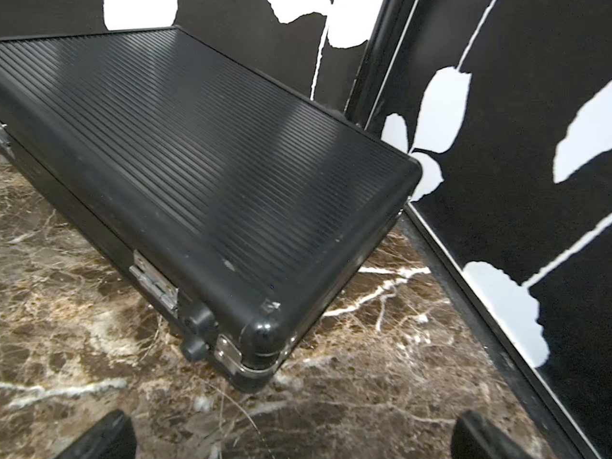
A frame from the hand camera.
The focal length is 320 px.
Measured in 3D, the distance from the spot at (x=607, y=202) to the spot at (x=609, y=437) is 0.165 metres.
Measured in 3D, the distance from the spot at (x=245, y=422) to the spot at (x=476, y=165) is 0.321 metres.
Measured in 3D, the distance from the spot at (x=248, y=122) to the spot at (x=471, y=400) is 0.228 metres.
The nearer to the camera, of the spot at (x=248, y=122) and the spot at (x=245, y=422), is the spot at (x=245, y=422).
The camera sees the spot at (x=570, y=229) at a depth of 0.276 metres.
